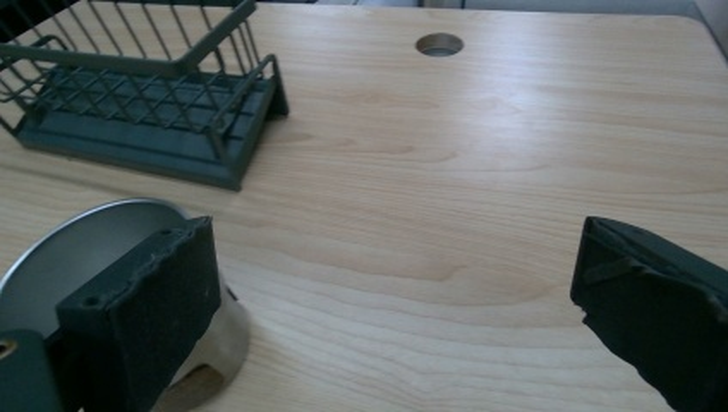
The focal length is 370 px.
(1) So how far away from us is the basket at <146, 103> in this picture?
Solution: Maybe 269 mm.
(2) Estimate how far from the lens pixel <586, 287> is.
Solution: The depth is 80 mm.
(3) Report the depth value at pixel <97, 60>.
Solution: I'd say 243 mm.
